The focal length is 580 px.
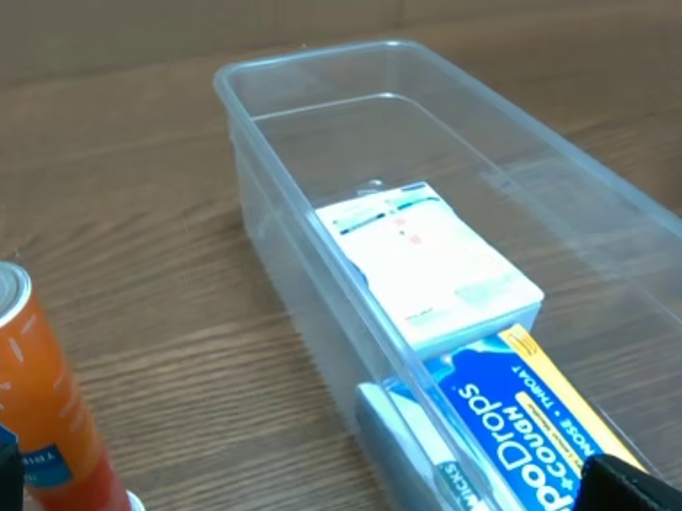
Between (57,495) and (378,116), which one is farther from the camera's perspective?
(378,116)

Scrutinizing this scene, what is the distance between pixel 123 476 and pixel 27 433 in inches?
4.21

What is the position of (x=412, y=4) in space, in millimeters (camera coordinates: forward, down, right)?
(643, -273, 76)

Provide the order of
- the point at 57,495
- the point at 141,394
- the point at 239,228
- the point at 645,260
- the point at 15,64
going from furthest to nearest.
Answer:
the point at 15,64
the point at 239,228
the point at 141,394
the point at 645,260
the point at 57,495

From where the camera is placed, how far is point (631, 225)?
25.2cm

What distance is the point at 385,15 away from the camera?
64.0 centimetres

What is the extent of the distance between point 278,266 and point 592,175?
0.157 m

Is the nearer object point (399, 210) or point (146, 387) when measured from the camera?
point (146, 387)

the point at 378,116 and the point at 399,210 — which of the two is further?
the point at 378,116

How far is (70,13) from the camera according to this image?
1.689 feet

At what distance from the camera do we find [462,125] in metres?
0.334

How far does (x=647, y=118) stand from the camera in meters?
0.508

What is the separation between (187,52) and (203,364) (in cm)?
40.0

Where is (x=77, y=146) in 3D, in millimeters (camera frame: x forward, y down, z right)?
(439, -85, -206)

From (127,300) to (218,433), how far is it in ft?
0.343

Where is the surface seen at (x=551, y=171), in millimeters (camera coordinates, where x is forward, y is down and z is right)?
(285, -40, 100)

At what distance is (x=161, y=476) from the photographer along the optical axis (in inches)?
9.50

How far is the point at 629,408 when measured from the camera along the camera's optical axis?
0.282m

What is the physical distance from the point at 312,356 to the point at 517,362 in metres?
0.099

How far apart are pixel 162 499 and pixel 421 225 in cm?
17.7

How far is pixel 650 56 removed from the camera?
2.007 feet

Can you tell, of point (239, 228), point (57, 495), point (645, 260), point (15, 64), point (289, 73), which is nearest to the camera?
point (57, 495)

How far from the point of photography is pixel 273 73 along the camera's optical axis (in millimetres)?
325
